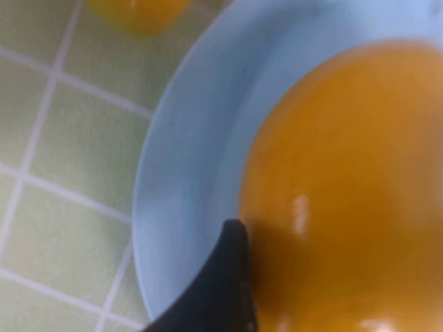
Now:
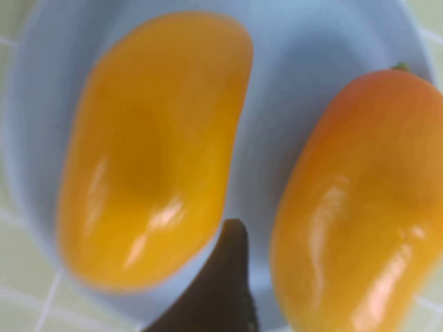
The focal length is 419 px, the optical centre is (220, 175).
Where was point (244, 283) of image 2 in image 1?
on the gripper
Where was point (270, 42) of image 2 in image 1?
out of view
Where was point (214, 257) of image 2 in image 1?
on the gripper
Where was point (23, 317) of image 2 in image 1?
out of view
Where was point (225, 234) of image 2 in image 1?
on the gripper
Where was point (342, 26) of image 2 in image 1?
out of view
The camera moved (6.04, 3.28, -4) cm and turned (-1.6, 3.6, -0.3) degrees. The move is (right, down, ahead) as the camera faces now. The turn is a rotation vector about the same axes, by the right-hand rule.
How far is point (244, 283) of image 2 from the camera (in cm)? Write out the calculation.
In image 1: it moves with the camera, so can't triangulate
Depth ~ 9.5 cm
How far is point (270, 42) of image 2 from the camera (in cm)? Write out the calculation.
In image 1: out of view, so can't triangulate
Depth ~ 20.4 cm
